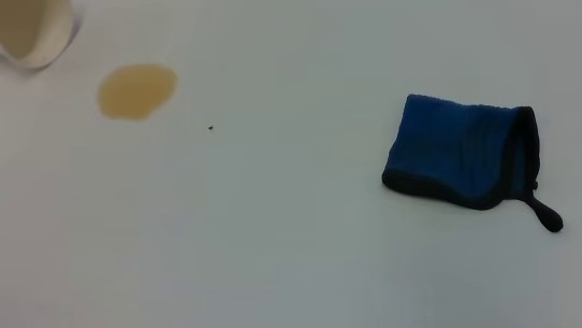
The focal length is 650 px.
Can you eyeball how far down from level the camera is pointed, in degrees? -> 54
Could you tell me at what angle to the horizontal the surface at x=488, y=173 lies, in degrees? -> 7
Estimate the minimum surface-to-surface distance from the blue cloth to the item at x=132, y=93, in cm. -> 21.7
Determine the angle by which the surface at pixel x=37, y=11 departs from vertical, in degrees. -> 8
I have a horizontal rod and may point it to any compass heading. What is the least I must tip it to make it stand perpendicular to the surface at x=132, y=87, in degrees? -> 90
